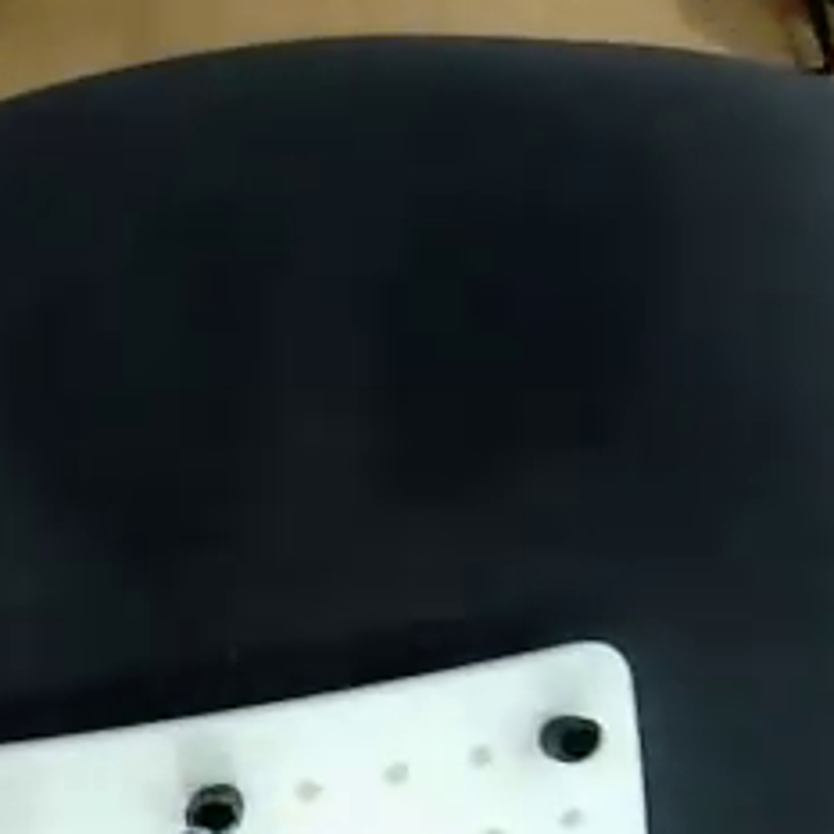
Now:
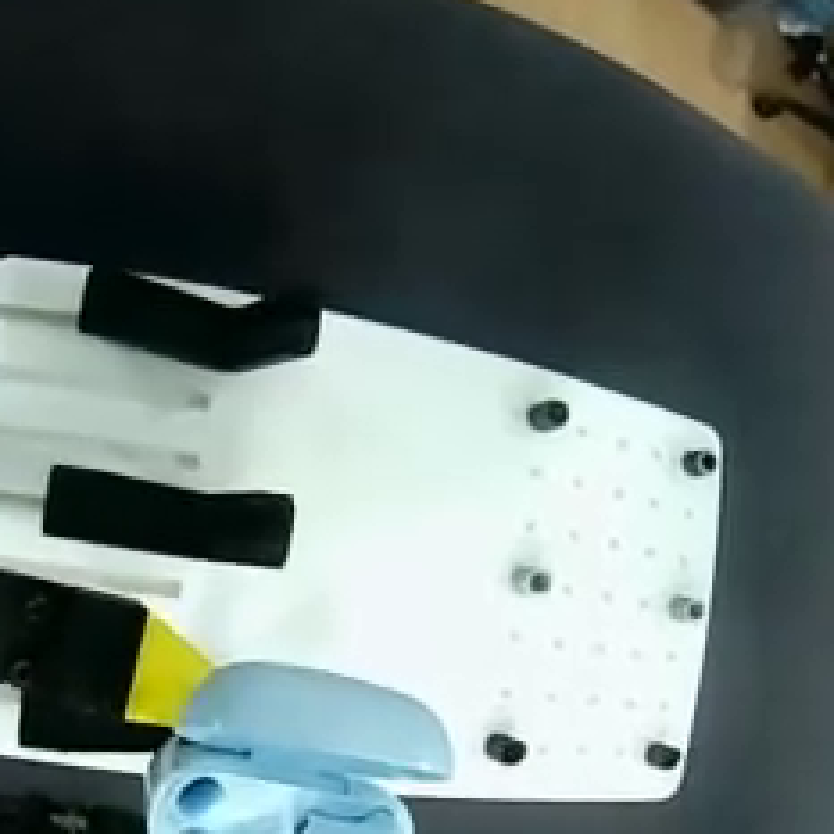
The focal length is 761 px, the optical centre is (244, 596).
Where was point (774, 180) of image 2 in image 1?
[621, 86]
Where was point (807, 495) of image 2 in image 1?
[830, 624]
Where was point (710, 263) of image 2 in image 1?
[530, 307]
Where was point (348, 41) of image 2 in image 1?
out of view
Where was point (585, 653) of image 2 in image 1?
out of view
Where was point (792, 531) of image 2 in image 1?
[813, 703]
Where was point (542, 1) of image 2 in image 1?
out of view
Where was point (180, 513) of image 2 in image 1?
out of view
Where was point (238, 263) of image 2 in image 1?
out of view
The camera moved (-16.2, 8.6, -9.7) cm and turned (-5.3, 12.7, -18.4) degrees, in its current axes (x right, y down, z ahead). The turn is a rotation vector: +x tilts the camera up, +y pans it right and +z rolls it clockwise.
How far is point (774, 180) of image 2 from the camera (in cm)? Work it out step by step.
In image 1: (621, 86)
Lens distortion: too large to triangulate
Depth ~ 29.4 cm
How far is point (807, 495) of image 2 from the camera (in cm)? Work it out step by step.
In image 1: (830, 624)
Lens distortion: too large to triangulate
Depth ~ 29.8 cm
